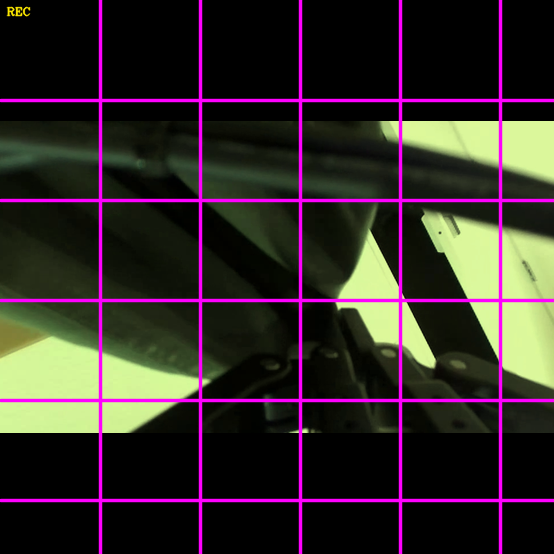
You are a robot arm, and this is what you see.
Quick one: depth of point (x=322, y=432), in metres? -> 0.09
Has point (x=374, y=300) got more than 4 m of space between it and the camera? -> No
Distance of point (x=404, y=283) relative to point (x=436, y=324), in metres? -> 0.21
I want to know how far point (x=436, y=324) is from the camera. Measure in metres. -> 1.74
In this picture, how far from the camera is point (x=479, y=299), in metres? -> 1.73
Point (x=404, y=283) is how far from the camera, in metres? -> 1.75
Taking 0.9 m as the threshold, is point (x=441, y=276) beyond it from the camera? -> Yes
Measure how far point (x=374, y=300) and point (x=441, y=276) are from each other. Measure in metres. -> 0.27
